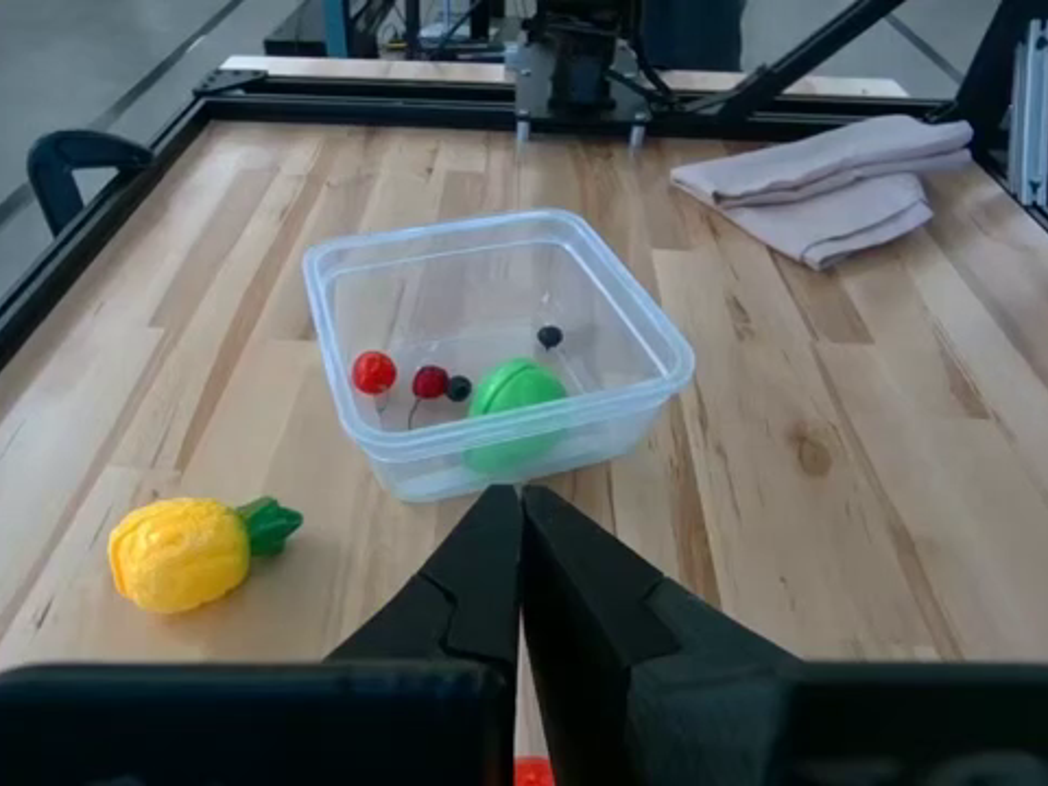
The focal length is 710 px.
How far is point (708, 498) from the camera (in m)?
0.36
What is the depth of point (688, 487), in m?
0.36
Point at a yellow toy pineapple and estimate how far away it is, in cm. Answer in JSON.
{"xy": [186, 542], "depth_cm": 29.0}
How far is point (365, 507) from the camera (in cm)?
35.1
